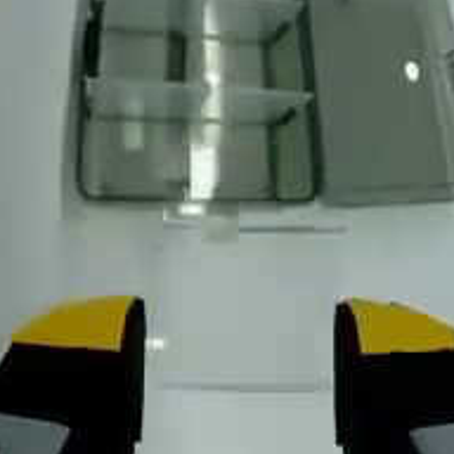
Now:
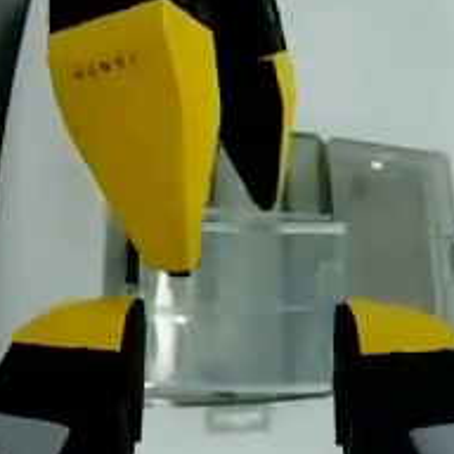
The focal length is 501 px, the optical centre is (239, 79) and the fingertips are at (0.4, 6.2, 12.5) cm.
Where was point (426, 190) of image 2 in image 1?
[420, 6]
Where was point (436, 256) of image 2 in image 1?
[435, 72]
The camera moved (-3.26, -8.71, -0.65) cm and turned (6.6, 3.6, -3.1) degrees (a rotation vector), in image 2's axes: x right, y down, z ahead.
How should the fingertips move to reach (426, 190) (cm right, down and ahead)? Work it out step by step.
In image 1: (420, 6)
Lens distortion: too large to triangulate
Depth by eye ≈ 34.4 cm
Right of the camera ≈ 13.7 cm
Down from the camera ≈ 8.2 cm
From the fingertips = (right, down, depth) − fingertips = (13.7, 8.2, 34.4) − (0.4, 6.2, 12.5) = (13.3, 2.0, 21.9) cm
Would the fingertips close on that exact spot? no
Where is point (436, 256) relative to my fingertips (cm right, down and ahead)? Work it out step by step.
In image 1: (435, 72)
Lens distortion: too large to triangulate
Depth by eye ≈ 32.4 cm
Right of the camera ≈ 14.1 cm
Down from the camera ≈ 12.7 cm
From the fingertips = (right, down, depth) − fingertips = (14.1, 12.7, 32.4) − (0.4, 6.2, 12.5) = (13.7, 6.5, 19.9) cm
Would the fingertips close on that exact spot? no
